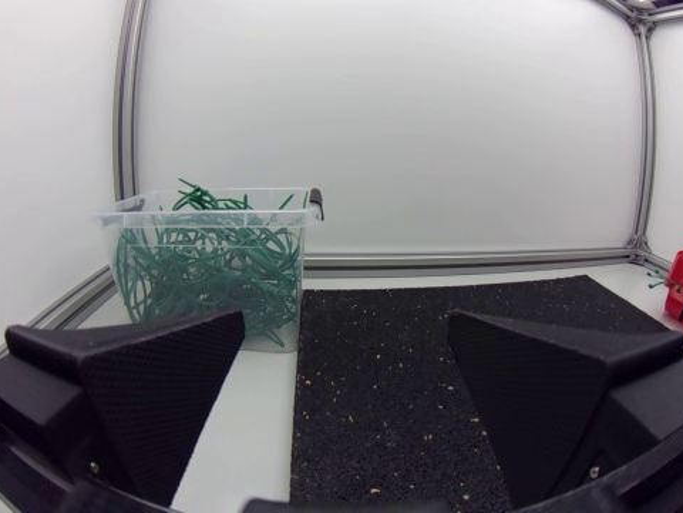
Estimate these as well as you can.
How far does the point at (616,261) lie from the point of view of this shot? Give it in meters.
0.675

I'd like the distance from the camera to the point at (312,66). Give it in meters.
0.521

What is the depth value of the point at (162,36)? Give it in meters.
0.466

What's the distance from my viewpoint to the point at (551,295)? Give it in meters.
0.491

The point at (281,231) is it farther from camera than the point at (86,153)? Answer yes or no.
no

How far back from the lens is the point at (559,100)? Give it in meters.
0.564

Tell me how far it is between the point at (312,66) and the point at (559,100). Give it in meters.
0.572

